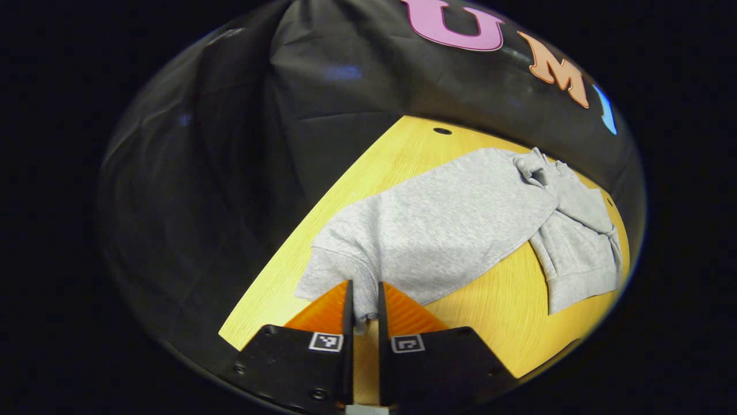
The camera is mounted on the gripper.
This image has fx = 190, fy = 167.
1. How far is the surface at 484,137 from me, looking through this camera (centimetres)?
43.4cm
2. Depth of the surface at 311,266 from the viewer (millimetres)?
149mm
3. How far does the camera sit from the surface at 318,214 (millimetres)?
220mm
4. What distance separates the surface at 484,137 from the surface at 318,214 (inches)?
20.8in
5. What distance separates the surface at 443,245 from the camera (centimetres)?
16.2cm
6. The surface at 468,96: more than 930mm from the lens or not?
no
